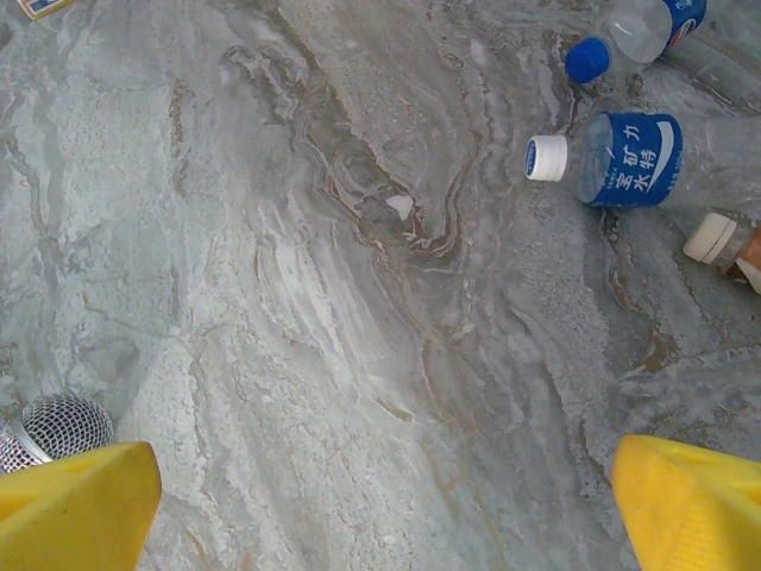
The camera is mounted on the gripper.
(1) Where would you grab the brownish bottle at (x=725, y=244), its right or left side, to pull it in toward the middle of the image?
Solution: Left
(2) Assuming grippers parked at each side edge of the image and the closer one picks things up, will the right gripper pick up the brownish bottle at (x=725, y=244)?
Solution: Yes
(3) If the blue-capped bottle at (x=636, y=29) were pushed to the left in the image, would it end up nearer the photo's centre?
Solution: Yes
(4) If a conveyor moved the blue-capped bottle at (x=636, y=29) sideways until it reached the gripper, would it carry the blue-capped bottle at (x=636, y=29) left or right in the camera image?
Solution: Left
